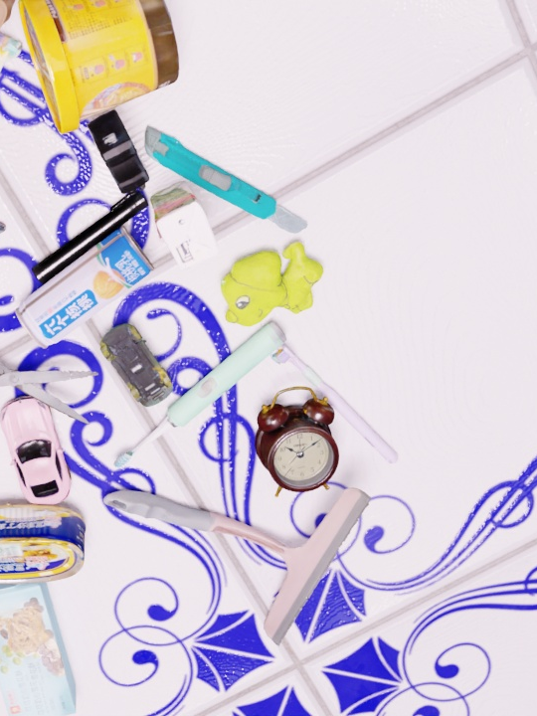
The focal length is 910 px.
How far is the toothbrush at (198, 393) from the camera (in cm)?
94.5
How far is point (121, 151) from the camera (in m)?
0.83
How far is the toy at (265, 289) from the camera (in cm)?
91.2
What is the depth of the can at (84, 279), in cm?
88.8
